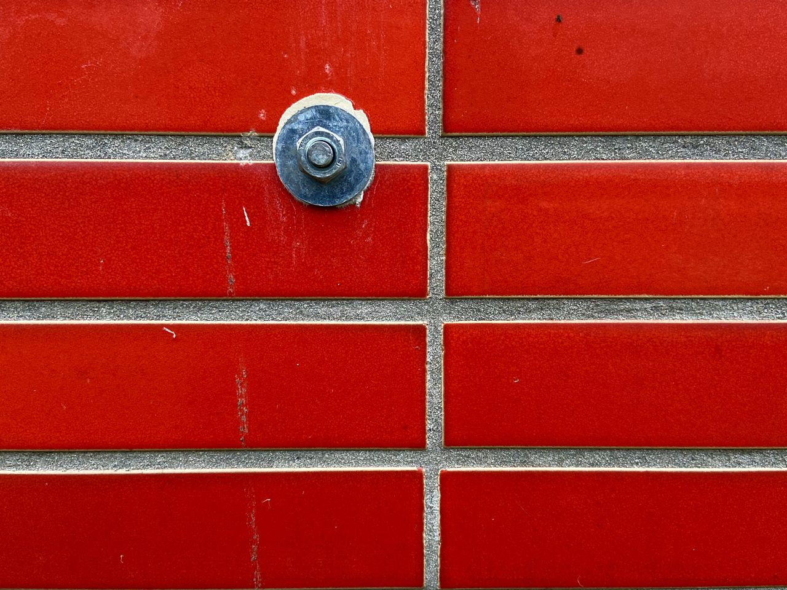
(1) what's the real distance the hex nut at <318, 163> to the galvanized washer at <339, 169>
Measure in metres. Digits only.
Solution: 0.008
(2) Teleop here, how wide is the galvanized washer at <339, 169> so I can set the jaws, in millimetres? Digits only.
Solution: 42
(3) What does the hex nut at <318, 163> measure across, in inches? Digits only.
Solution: 0.8
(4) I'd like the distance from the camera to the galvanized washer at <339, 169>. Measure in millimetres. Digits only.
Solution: 215
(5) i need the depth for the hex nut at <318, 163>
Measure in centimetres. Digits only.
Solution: 21.2
